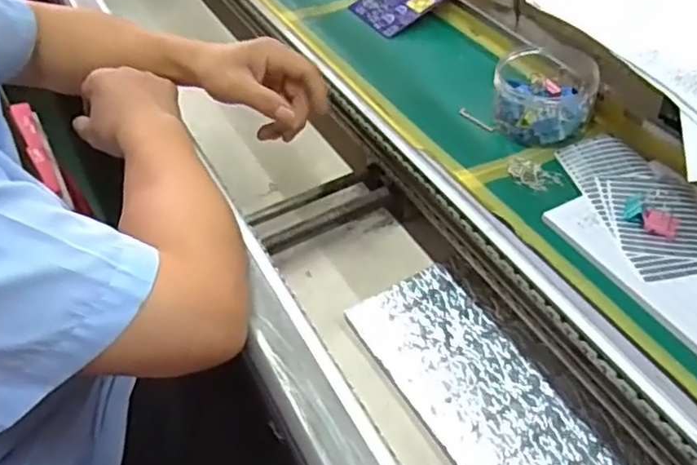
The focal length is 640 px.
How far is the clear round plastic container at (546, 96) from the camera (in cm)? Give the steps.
Edge pixels: (494, 93), (597, 93)
Physical size ≈ 10.4 cm
Size in the image = 597 - 494 = 103 px
Depth = focal length · physical size / size in the image = 640 · 10.4 / 103 = 64.6 cm
